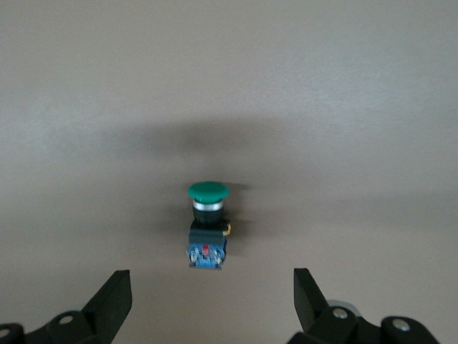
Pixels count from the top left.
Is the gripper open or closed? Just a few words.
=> It is open.
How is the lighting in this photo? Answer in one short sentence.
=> The lighting is rather dim, with soft shadows on the surface.
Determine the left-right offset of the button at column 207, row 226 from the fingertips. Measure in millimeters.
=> 11 mm left.
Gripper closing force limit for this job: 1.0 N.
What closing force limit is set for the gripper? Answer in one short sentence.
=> The gripper's closing force limit is 1.0 N.
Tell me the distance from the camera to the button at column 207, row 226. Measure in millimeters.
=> Roughly 272 mm.
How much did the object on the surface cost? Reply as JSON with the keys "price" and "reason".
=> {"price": null, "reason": "The photo can't show what the object cost."}
